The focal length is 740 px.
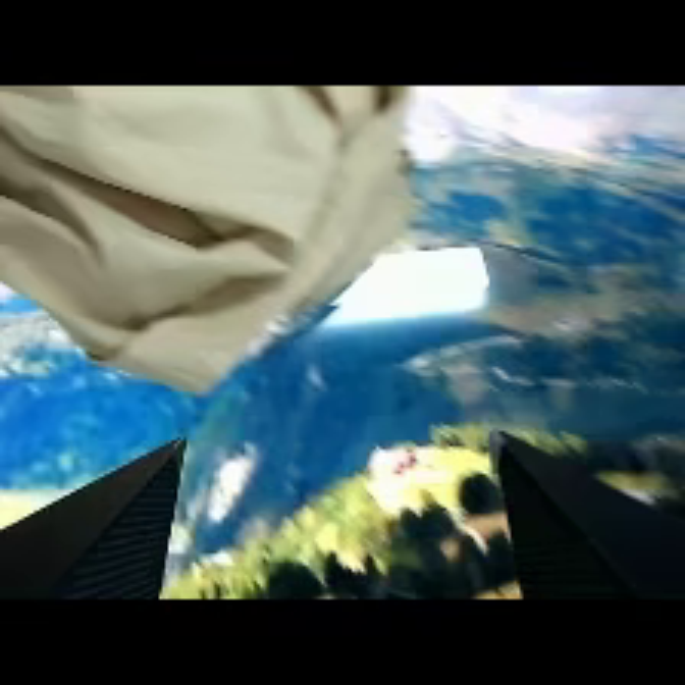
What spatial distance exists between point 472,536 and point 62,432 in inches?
10.34

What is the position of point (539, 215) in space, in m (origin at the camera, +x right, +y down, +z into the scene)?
(0.167, -0.106, 0.556)

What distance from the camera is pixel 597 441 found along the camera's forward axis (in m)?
0.51

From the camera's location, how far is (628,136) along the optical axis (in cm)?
58.4

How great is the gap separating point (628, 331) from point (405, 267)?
172 mm

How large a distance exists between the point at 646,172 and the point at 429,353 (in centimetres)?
24.2

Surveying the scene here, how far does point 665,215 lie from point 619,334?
113mm

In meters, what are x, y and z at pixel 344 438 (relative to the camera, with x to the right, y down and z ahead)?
(0.016, 0.055, 0.477)

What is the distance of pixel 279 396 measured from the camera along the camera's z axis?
1.572ft

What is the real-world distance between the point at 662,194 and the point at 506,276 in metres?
0.15

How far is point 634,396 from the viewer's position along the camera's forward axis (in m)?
0.52

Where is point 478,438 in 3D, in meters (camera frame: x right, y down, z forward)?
(0.107, 0.056, 0.492)

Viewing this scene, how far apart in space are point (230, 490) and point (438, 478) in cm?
13.5

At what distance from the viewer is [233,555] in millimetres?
445

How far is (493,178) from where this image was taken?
0.56 metres

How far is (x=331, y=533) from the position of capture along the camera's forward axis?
45.7 centimetres

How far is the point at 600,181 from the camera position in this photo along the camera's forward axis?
0.57m

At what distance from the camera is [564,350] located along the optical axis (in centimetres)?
52.4
